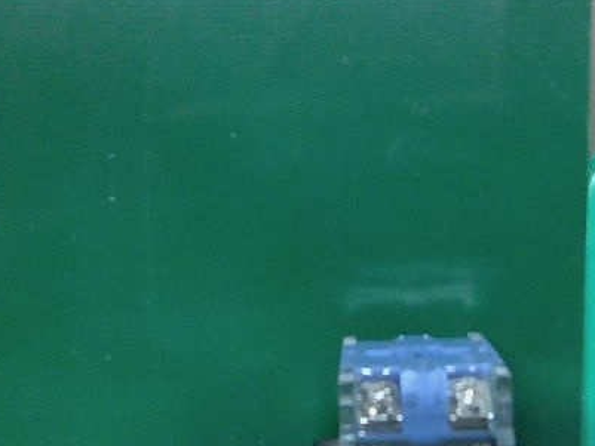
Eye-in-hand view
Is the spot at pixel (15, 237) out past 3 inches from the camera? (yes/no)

Yes

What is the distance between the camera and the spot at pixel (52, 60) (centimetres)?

Estimated at 14.7 centimetres.

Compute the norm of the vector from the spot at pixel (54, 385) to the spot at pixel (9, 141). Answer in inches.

Approximately 2.1 inches.

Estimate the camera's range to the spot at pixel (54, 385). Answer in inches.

The camera is 6.1 inches from the spot at pixel (54, 385).

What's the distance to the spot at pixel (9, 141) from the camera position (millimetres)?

The spot at pixel (9, 141) sits about 149 millimetres away.

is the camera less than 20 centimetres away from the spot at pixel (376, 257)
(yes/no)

Yes

